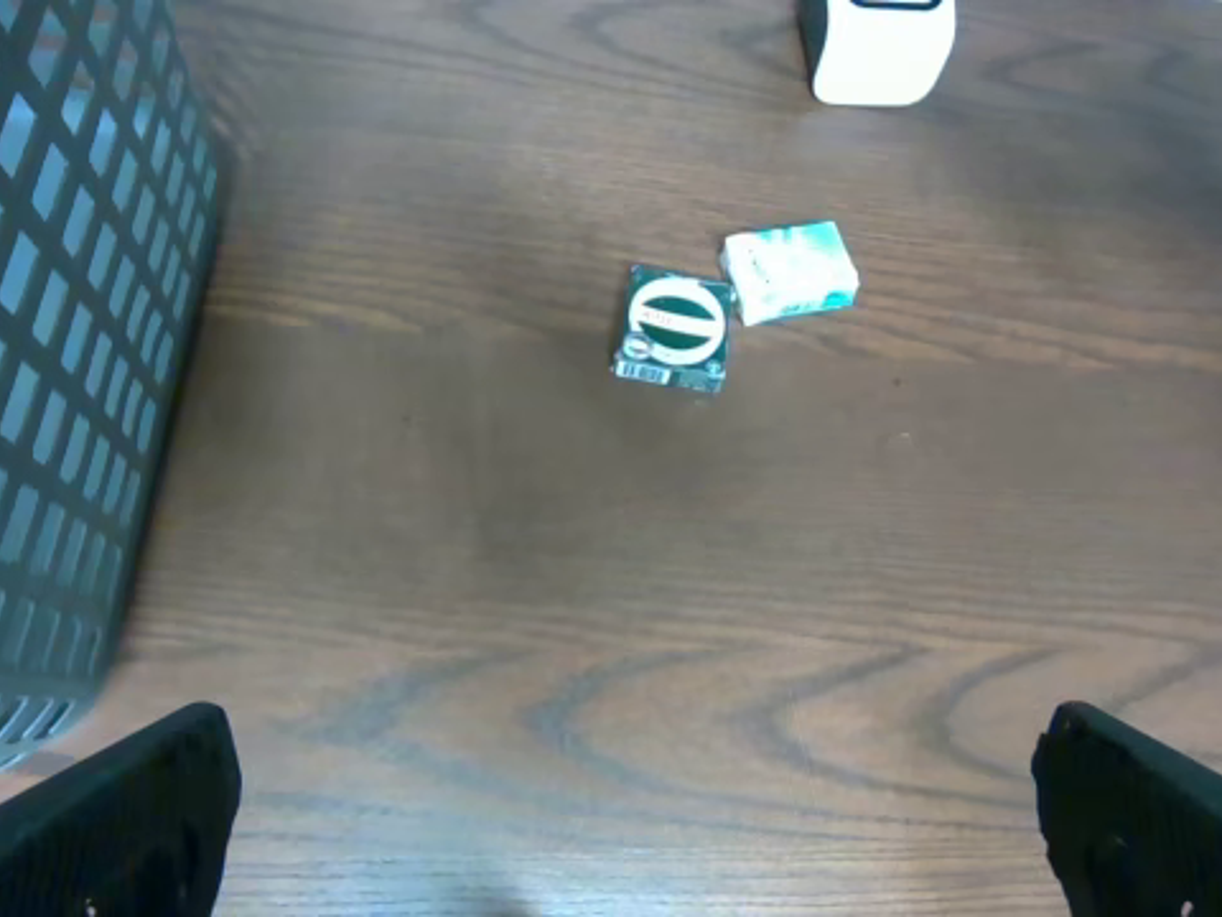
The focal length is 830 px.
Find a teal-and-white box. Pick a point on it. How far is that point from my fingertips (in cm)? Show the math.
Where the fingertips would meet: at (622, 753), depth ~ 9.5 cm
Teal-and-white box: at (790, 268), depth ~ 49.3 cm
Forward = object depth - fingertip depth = 49.3 - 9.5 = 39.8 cm
Right of the fingertips ~ 9.6 cm
Down from the fingertips ~ -14.8 cm
Distance = sqrt(forward**2 + right**2 + down**2) = sqrt(39.8**2 + 9.6**2 + (-14.8)**2) = 43.5 cm
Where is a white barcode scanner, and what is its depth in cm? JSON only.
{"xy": [874, 39], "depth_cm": 53.7}
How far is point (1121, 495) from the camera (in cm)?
50.8
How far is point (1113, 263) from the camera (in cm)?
56.8
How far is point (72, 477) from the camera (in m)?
0.325
